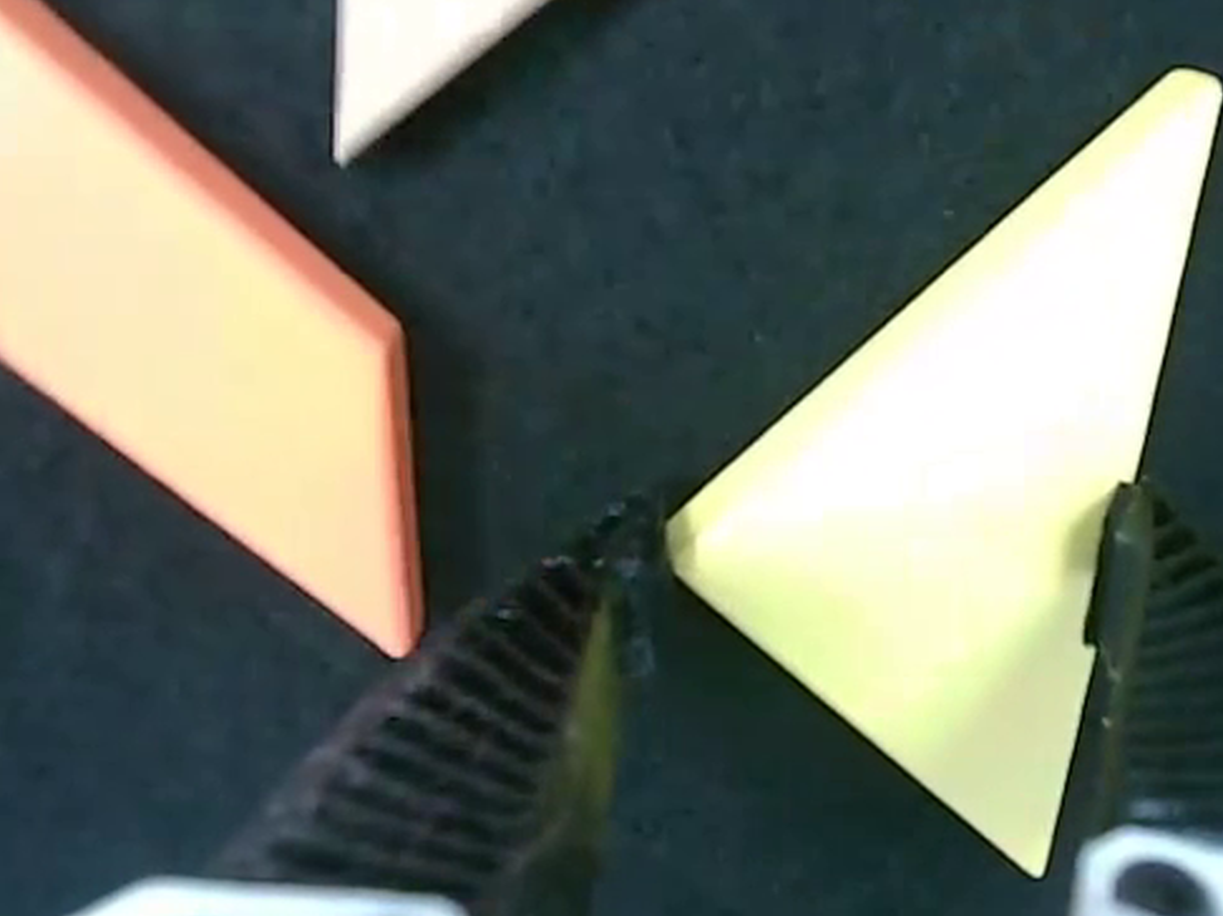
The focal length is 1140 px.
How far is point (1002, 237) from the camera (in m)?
0.112
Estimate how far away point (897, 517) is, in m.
0.120
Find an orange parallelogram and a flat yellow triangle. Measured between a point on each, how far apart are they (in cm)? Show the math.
Orange parallelogram: at (182, 348), depth ≈ 10.6 cm
Flat yellow triangle: at (960, 474), depth ≈ 12.0 cm
Offset across the image ≈ 7.5 cm
Depth offset = 12.0 − 10.6 = 1.4 cm
Total distance = √(offset across the image² + depth offset²) = √(7.5² + 1.4²) = 7.6 cm
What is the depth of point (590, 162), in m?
0.107
